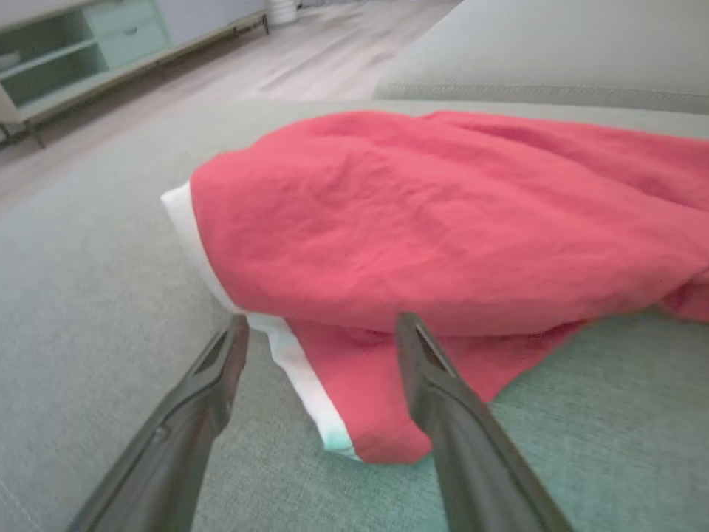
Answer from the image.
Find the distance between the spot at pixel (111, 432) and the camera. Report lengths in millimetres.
~158 mm
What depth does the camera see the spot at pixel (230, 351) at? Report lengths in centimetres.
~9.0 cm
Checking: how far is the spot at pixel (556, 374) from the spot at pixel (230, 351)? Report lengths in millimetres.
~126 mm
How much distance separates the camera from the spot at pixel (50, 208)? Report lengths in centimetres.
~32.5 cm
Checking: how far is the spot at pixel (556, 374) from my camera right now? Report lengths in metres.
~0.147 m
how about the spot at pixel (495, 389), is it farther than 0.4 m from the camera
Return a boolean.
false
